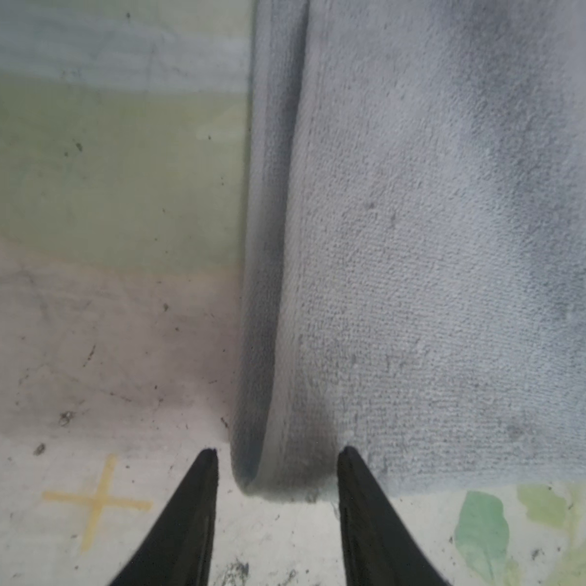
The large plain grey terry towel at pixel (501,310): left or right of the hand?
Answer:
right
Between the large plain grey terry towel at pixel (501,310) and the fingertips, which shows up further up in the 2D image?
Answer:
the large plain grey terry towel at pixel (501,310)
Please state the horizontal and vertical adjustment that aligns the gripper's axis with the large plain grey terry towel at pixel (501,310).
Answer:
81 mm right, 27 mm up
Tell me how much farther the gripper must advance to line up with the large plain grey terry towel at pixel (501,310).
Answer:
38 mm
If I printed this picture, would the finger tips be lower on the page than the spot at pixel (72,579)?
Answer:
no
